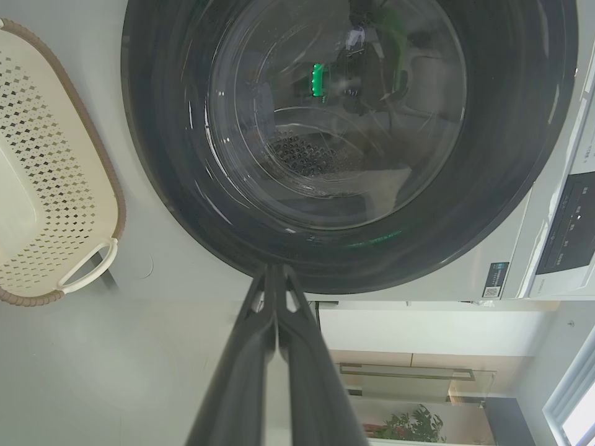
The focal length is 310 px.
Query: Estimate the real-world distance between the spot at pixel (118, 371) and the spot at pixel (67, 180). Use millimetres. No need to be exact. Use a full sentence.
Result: As the crow flies, the spot at pixel (118, 371) to the spot at pixel (67, 180) is 389 mm.
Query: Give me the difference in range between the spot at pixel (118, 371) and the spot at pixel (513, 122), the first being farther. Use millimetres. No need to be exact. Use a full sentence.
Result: The distance from the camera to the spot at pixel (118, 371) minus the distance to the spot at pixel (513, 122) comes out to 253 mm.
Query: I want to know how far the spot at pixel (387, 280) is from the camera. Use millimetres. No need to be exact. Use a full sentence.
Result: The spot at pixel (387, 280) sits 407 mm from the camera.
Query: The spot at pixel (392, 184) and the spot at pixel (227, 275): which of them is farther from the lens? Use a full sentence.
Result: Given the spot at pixel (392, 184) and the spot at pixel (227, 275), the farther one from the lens is the spot at pixel (227, 275).
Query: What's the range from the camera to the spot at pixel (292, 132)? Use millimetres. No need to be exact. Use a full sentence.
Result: The camera is separated from the spot at pixel (292, 132) by 390 mm.
